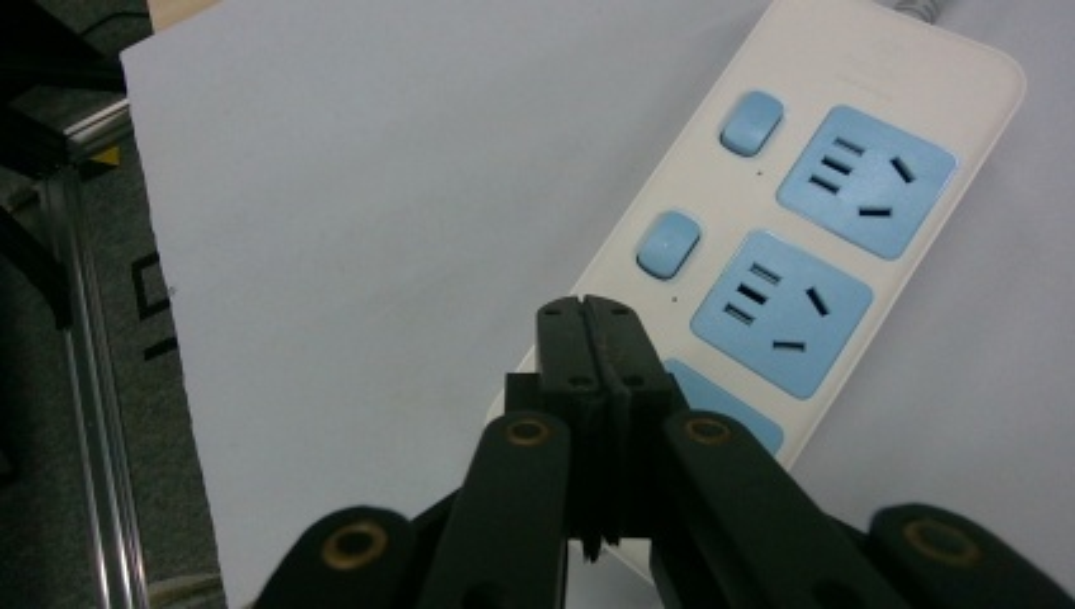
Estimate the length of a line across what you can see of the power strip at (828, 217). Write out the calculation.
True size ~ 6.9 cm
Endpoints: (685, 127), (912, 271)
Size in the image = sqrt((912 - 685)**2 + (271 - 127)**2) = 269 px
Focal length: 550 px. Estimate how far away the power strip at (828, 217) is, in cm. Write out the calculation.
Distance from the camera = focal length * true size / size in the image = 550 * 6.9 / 269 = 14.1 cm
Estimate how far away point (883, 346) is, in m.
0.161
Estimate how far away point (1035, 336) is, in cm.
15.4
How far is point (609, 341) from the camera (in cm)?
9.5
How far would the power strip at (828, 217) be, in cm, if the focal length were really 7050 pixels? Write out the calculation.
Distance from the camera = focal length * true size / size in the image = 7050 * 6.9 / 269 = 180.8 cm
